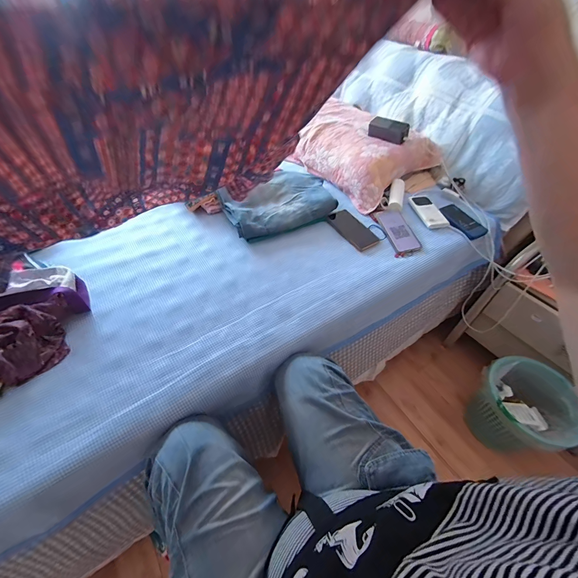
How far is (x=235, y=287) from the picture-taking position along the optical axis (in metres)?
0.71

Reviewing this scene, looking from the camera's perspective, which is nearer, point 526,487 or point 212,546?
point 526,487

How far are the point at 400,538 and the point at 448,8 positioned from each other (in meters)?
0.53

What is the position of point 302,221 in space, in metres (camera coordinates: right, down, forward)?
(0.040, -0.200, 0.849)

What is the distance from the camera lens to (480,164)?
940 millimetres

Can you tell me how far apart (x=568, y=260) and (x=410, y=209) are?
0.69 meters

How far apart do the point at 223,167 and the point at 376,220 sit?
21.58 inches

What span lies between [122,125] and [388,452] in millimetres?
597

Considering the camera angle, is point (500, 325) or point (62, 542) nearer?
point (62, 542)

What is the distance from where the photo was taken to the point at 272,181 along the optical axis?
0.94 m

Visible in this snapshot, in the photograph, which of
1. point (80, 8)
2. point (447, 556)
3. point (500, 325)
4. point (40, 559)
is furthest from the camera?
point (500, 325)

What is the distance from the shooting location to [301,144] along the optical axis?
1.07m

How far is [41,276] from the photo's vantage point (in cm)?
63.7

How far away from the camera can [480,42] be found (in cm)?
29.1

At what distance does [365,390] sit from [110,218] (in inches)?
36.88

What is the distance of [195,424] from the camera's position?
0.51m

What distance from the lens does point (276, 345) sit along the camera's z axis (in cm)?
62.8

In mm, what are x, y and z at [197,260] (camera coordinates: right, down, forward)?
(-245, -77, 765)

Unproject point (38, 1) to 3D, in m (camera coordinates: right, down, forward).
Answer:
(-0.139, -0.159, 0.158)

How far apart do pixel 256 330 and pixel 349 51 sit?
0.49 metres

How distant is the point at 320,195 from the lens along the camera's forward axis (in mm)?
872

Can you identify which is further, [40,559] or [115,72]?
[40,559]

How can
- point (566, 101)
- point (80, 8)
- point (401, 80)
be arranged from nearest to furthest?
point (80, 8)
point (566, 101)
point (401, 80)
